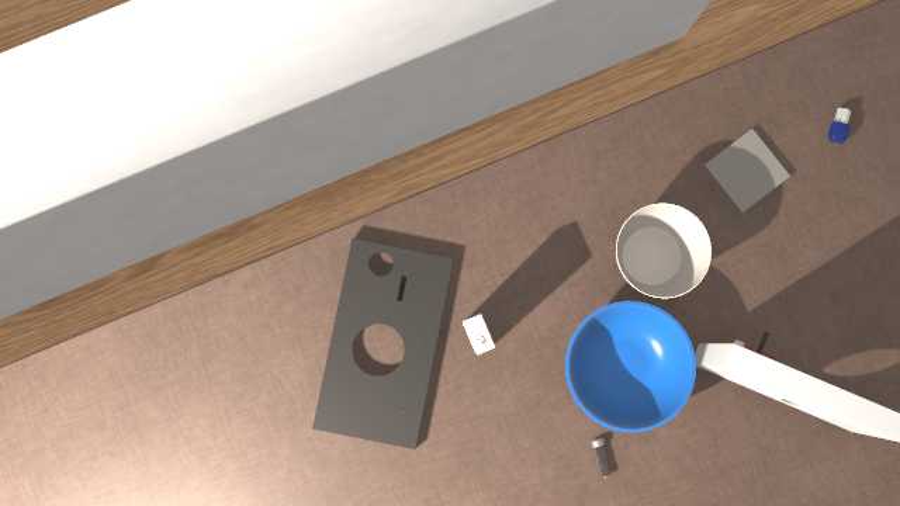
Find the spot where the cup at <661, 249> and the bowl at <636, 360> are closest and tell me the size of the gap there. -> ~0.8 cm
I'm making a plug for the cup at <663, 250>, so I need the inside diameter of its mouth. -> ~8.6 cm
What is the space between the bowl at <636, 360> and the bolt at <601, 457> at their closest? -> ~2.3 cm
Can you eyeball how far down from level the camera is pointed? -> ~85 deg
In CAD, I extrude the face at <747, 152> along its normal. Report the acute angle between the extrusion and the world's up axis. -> ~0 deg
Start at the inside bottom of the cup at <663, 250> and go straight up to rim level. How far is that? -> ~5.8 cm
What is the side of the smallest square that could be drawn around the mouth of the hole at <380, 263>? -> ~2.4 cm
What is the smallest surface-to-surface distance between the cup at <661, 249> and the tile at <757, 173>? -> ~6.3 cm
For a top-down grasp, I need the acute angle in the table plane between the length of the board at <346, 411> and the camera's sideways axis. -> ~79 deg
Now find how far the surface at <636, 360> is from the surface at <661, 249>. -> ~11.0 cm
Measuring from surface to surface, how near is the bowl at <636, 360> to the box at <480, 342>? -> ~6.7 cm
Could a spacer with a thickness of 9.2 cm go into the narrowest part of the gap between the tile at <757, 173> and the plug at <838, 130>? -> no
